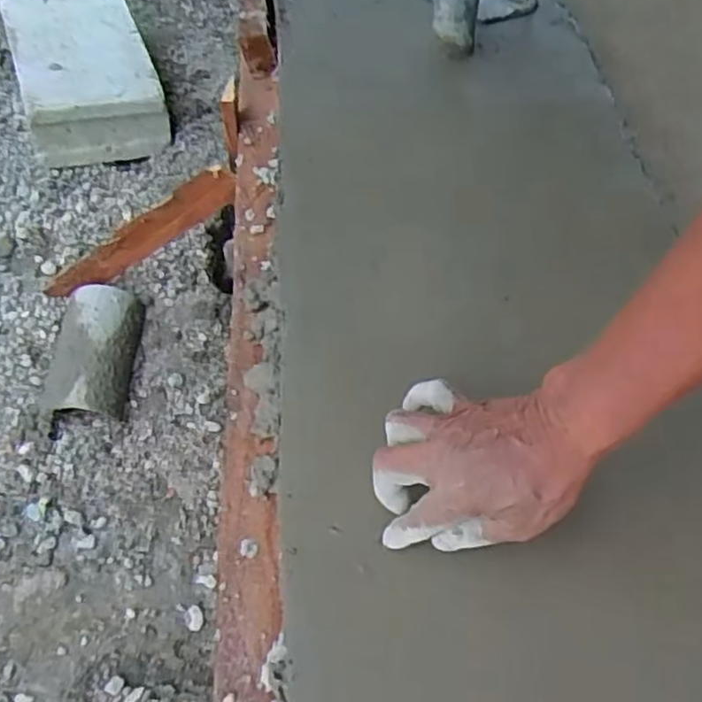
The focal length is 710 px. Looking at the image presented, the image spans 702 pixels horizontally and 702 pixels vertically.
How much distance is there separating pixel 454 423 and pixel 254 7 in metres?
0.622

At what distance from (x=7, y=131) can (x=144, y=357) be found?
18.34 inches

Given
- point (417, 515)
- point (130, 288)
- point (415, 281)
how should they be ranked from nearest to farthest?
point (417, 515) < point (415, 281) < point (130, 288)

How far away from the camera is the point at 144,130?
3.422 feet

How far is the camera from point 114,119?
100.9 centimetres

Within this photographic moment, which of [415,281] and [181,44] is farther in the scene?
[181,44]

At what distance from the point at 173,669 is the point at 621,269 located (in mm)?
577

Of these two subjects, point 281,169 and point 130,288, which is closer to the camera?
point 281,169

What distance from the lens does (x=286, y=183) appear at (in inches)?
26.57

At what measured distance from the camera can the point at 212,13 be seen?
1386mm

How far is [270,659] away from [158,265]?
0.622m

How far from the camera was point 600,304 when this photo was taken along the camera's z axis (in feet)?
1.880

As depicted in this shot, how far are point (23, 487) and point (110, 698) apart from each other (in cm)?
24.0

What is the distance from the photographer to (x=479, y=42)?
807 mm

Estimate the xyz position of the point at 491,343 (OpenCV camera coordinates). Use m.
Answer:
(0.112, -0.006, 0.557)

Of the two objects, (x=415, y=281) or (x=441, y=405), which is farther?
(x=415, y=281)

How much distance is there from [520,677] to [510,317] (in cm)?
26.9

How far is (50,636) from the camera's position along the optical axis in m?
0.708

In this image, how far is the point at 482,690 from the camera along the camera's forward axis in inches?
16.58

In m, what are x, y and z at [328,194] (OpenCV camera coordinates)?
(-0.021, -0.149, 0.669)

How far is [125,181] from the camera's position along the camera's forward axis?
1039 millimetres

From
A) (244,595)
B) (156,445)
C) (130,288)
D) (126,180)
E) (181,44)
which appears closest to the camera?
(244,595)

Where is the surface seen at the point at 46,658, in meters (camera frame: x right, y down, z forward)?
(-0.298, 0.300, 0.698)
